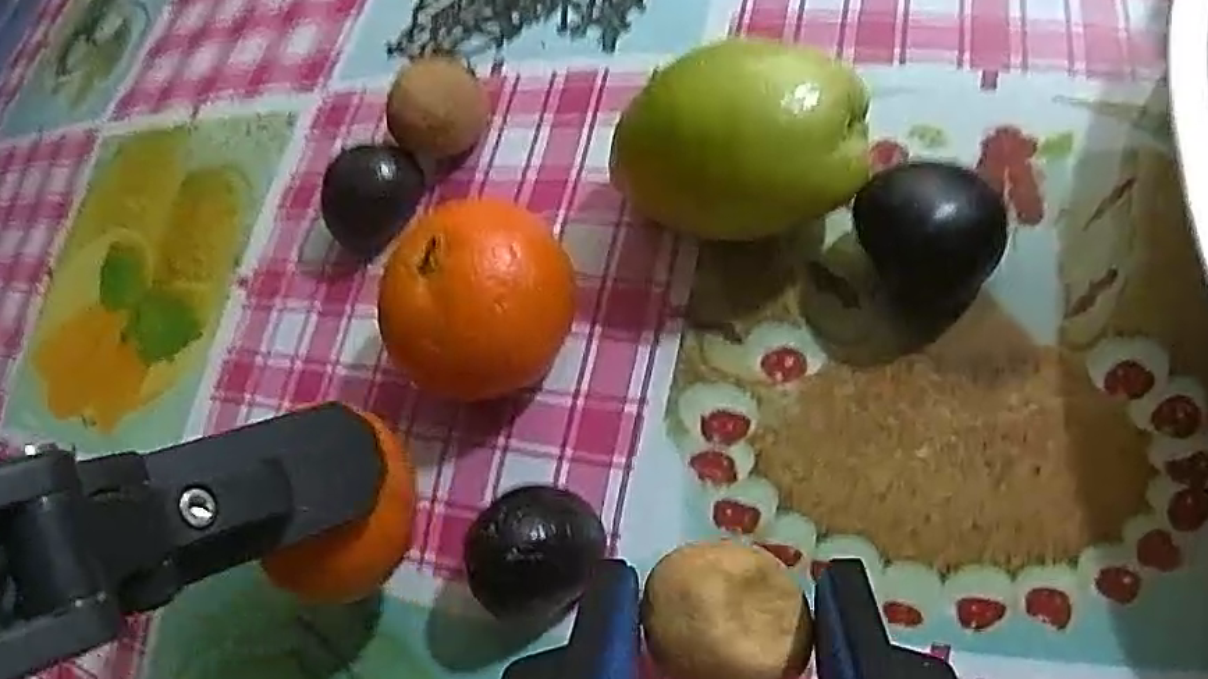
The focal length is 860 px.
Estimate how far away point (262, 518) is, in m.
0.110
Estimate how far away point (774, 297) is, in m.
0.166
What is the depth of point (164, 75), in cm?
25.3
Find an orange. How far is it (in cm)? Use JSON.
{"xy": [478, 285], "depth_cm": 14.7}
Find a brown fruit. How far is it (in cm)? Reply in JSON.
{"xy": [439, 103], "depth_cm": 17.9}
